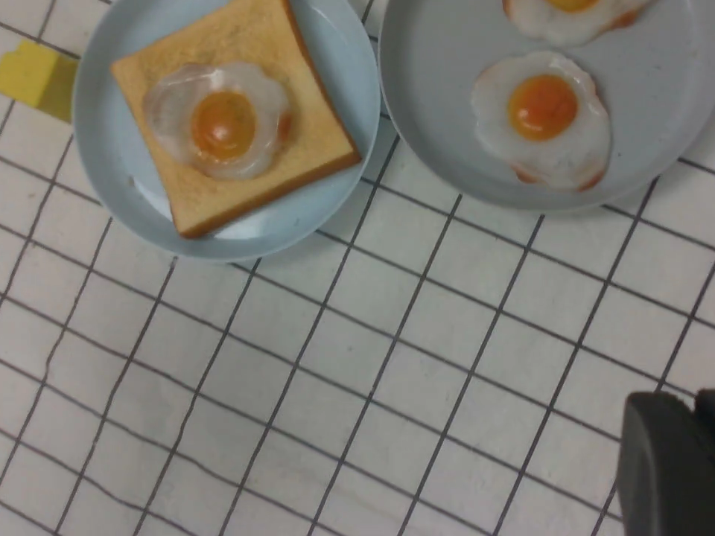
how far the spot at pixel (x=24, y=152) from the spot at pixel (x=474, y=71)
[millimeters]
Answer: 288
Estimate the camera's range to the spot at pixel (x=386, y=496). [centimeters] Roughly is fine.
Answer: 39
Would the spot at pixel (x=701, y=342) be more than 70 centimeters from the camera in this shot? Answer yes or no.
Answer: No.
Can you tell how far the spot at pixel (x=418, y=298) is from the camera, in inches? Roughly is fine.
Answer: 15
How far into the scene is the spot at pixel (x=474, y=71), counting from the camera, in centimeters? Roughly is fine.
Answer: 39
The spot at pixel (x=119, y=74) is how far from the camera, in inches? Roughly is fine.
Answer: 16
